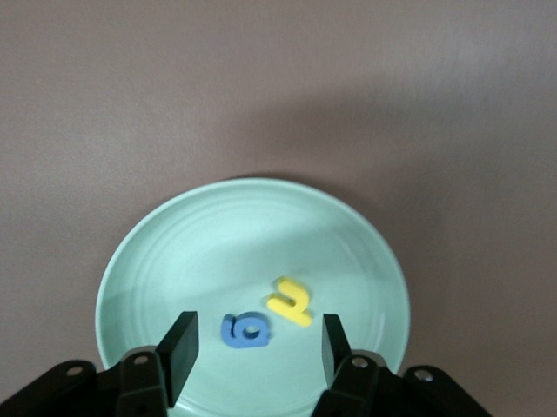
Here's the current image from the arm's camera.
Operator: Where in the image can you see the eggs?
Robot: I'd need a view that shows the eggs, and this one doesn't.
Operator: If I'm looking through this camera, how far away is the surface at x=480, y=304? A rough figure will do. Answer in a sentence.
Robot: The depth is 10 inches.
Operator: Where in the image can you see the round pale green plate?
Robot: x=156, y=252
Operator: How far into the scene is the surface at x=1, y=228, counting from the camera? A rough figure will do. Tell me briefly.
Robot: Looks like 9 inches.
